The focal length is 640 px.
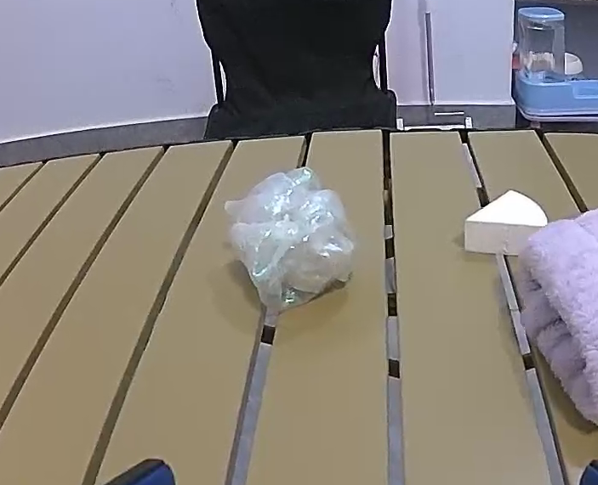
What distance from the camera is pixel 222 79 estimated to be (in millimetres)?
1210

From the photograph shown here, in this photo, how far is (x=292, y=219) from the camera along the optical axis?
0.298 m

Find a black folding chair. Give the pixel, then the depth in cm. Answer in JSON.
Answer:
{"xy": [298, 32], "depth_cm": 114.1}

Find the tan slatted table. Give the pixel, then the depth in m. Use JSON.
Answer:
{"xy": [42, 338], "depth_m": 0.316}

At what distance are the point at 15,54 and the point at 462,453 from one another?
1885 millimetres

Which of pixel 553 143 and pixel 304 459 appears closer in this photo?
pixel 304 459

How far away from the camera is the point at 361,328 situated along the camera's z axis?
29.1cm

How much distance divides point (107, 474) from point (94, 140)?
5.804 ft

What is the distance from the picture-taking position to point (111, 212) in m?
0.425

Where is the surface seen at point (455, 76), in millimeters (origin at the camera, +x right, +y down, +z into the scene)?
(408, -451, 1629)

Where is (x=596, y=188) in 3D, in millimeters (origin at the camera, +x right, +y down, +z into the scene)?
(192, -39, 381)

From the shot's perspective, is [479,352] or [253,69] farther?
[253,69]

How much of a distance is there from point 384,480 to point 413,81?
1.545m

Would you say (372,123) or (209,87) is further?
(209,87)

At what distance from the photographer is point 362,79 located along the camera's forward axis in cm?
117.6

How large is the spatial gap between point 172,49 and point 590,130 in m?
1.186

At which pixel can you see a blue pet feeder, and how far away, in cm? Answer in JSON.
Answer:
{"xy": [553, 70], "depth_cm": 163.3}

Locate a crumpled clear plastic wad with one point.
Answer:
[293,249]

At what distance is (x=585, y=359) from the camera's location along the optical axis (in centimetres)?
20.9

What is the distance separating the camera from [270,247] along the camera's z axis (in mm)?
293

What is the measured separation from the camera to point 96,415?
260 mm
